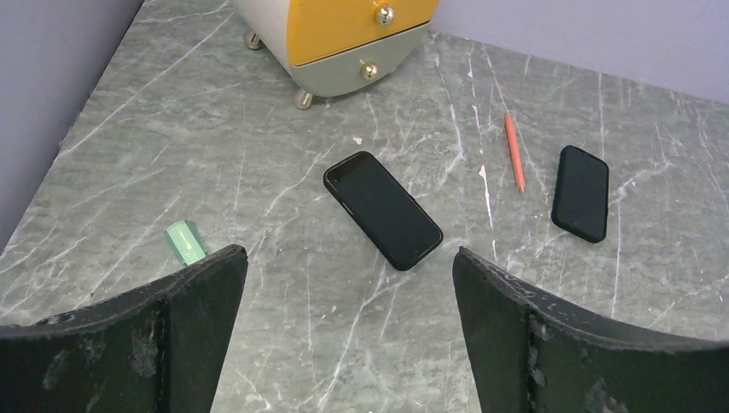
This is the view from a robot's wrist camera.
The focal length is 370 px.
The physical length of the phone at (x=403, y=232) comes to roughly 0.151 m.
